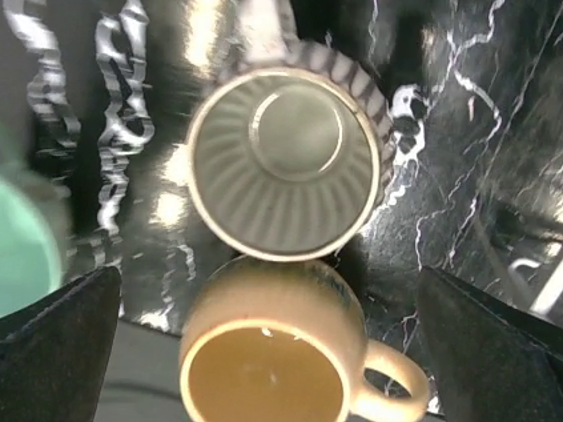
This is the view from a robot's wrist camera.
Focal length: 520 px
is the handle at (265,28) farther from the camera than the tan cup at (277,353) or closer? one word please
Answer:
closer
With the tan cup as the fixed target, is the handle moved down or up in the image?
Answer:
down
